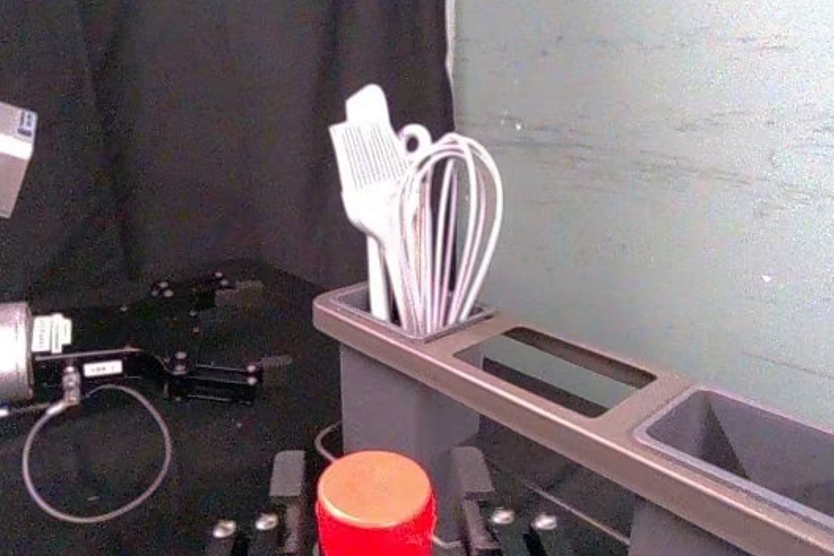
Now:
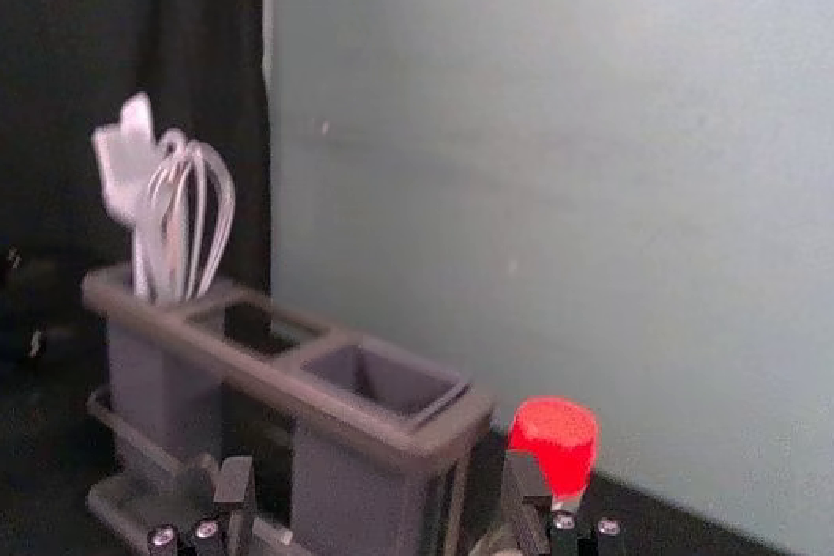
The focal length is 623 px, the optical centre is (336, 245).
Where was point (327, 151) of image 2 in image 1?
[521, 153]
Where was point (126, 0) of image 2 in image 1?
[308, 6]
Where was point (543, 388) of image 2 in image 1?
hidden
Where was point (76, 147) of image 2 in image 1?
[259, 160]
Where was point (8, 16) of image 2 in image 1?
[197, 31]
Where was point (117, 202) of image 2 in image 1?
[357, 208]
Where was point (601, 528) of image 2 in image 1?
on the gripper
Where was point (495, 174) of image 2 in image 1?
[743, 167]
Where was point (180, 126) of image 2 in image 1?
hidden
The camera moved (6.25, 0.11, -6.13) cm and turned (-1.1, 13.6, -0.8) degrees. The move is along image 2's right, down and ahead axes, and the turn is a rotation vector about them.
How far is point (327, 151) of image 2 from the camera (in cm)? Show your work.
In image 1: (521, 153)
Lens distortion: small
Corrected for the turn = (521, 153) rotated by (1.1, -13.6, 0.8) degrees = (370, 146)
Shift in x = 370 − 327 = 43 px
Pixels from centre = 370 − 336 = 34 px
Depth = (focal length × move right − pixels from centre × move ahead) ÷ shift = (623 × 6.25 − 34 × (-6.13)) ÷ 43 = (3893.75 − (-208.42)) ÷ 43 = 4102.17 ÷ 43 = 95.4 cm
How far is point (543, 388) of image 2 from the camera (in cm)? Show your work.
In image 1: hidden, so can't triangulate
Estimated depth ≈ 82.0 cm
